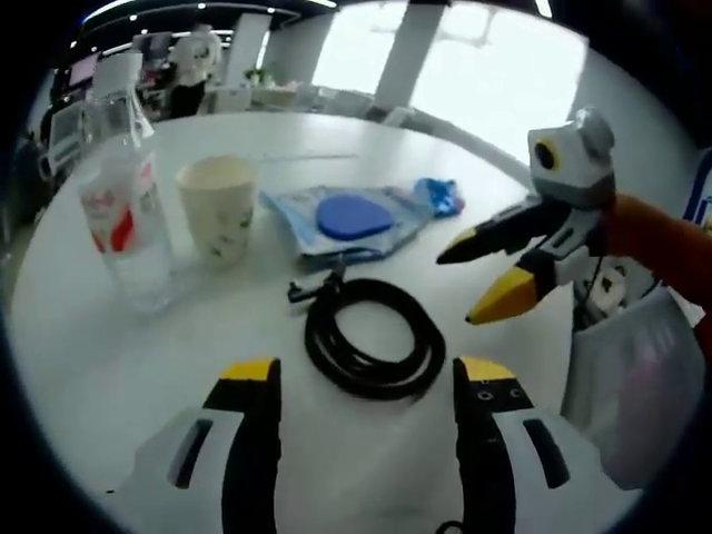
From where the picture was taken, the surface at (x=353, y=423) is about 0.121 m away.
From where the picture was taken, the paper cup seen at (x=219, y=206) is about 0.136 m away.
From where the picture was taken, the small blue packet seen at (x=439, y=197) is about 0.409 m away.
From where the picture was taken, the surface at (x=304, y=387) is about 0.131 m away.
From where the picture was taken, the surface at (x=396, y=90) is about 2.441 m away.
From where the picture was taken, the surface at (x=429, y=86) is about 2.186 m away.
